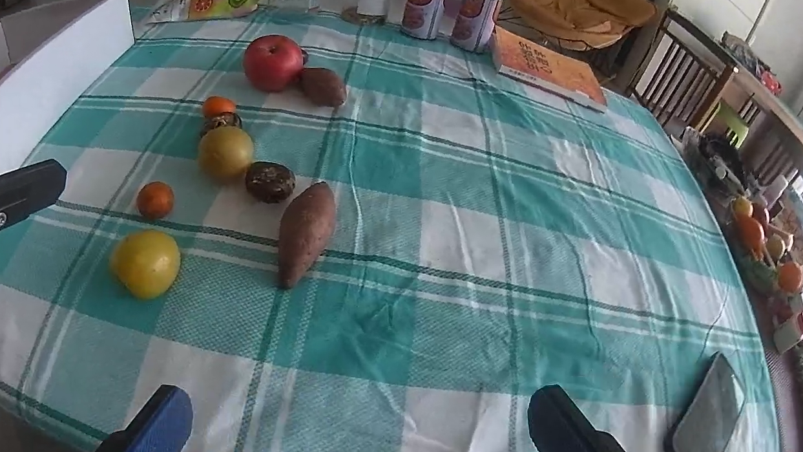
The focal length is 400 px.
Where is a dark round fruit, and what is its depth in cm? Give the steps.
Pixel: (267, 180)
Edge pixels: (244, 177), (294, 187)
Span in pixels = √((294 - 244)² + (187 - 177)²) = 51 px
Actual span ≈ 4.1 cm
Depth = focal length · actual span / span in pixels = 400 · 4.1 / 51 = 32.2 cm
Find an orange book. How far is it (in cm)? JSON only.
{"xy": [519, 57], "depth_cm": 54.0}
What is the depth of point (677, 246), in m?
0.389
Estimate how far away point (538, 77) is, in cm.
52.2
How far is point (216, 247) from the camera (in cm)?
29.2
